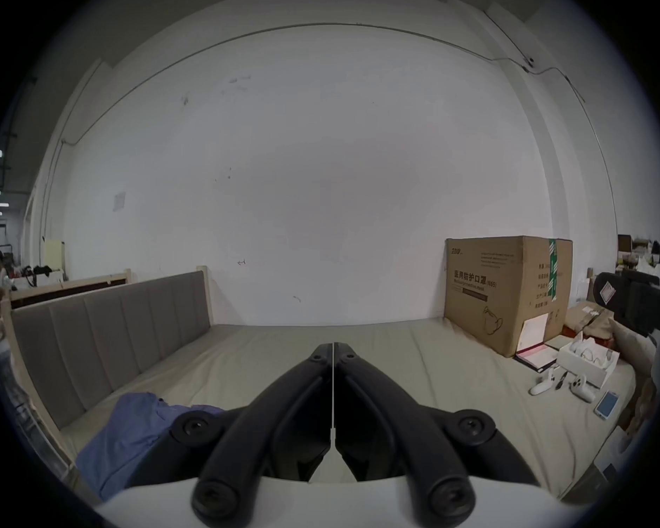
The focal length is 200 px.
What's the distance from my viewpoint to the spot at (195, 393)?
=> about 0.467 m
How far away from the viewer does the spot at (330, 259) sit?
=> about 1.128 m
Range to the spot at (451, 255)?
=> about 1.075 m
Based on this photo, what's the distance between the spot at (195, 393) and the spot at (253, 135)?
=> about 1.396 m
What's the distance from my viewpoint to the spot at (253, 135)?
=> about 1.065 m
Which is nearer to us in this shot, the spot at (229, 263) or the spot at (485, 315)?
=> the spot at (485, 315)
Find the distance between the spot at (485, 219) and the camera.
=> about 1.092 m
